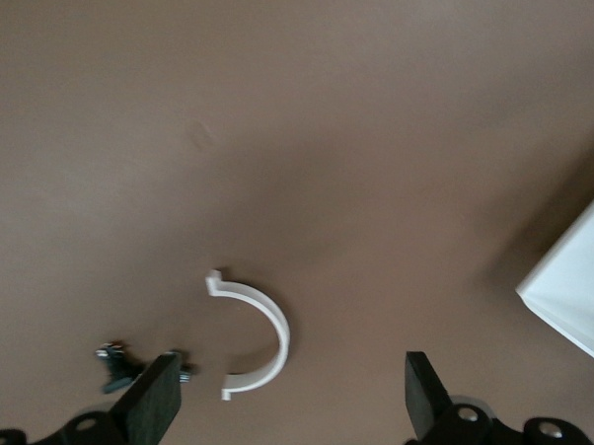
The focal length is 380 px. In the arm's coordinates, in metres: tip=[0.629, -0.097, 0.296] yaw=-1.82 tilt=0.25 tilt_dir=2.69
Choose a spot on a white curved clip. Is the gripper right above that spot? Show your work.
White curved clip: at (283, 335)
Going straight down, the gripper lands at: (323, 185)
Gap right in the picture ≈ -0.054 m
Gap up in the picture ≈ -0.195 m
Picture right, in the arm's axes = (cos(yaw), sin(yaw)) = (cos(-1.82), sin(-1.82)) = (-0.247, -0.969)
Picture up, in the arm's axes = (-sin(yaw), cos(yaw)) = (0.969, -0.247)
Move = gap right × picture right + gap up × picture up = -0.054 × (-0.247, -0.969) + (-0.195) × (0.969, -0.247) = (-0.176, 0.100) m
New position = tip + move = (0.629, -0.097) + (-0.176, 0.100) = (0.453, 0.003) m
Length of the move = √((-0.176)² + 0.100²) = 0.202 m
Lined up (within 0.02 m)? 0.202 ≥ 0.02, so no
